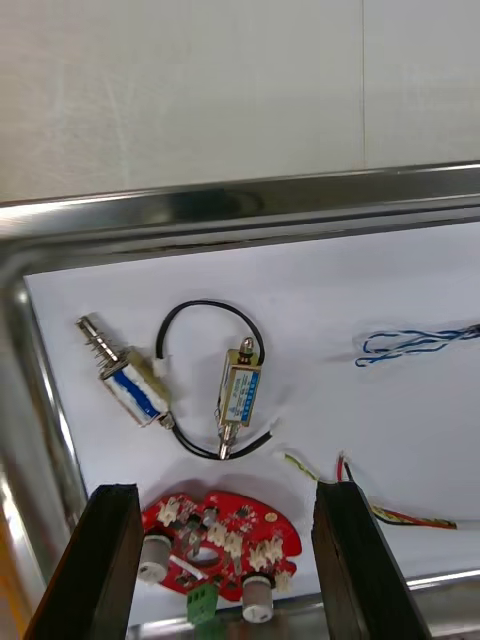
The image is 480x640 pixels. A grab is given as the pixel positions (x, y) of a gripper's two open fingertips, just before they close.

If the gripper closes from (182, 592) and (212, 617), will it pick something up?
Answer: Yes

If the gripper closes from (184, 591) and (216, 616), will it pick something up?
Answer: Yes

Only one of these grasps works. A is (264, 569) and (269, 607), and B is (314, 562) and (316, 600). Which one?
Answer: A

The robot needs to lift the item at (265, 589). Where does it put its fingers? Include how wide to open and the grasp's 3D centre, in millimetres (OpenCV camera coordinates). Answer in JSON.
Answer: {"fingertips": [[228, 599], [303, 577]], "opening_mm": 43, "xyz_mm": [19, 151, 211]}

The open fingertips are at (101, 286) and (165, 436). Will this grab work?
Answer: Yes

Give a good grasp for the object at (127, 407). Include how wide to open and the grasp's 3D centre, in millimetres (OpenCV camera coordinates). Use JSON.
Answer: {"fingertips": [[90, 391], [160, 342]], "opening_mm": 39, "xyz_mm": [-46, 25, 171]}

